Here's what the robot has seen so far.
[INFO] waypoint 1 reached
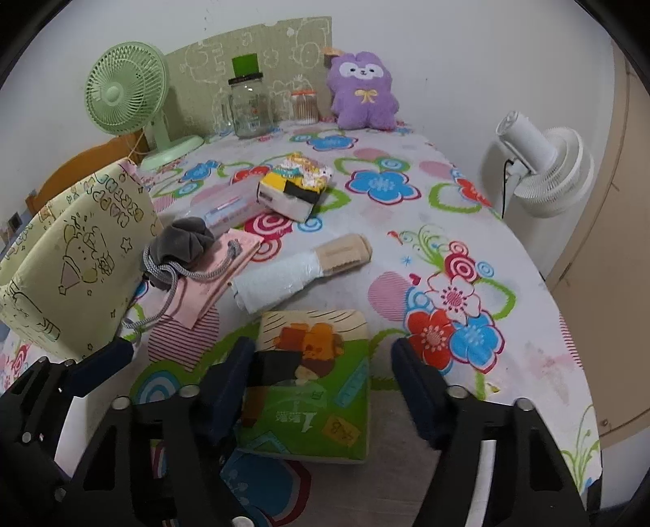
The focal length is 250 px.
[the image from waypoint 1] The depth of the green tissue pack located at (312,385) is 9.7 centimeters.
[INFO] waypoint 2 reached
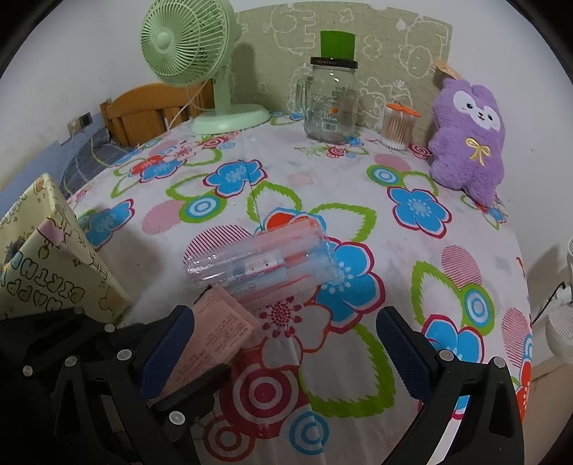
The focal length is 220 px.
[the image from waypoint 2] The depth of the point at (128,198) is 24.0 centimeters.
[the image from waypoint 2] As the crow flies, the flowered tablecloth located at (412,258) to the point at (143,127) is 101.9 centimeters.
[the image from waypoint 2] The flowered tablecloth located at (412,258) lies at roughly 16.7 centimeters from the camera.
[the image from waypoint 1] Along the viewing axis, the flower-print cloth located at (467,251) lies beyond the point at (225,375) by 9.5 centimeters.
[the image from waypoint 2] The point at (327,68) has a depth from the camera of 23.4 centimeters.
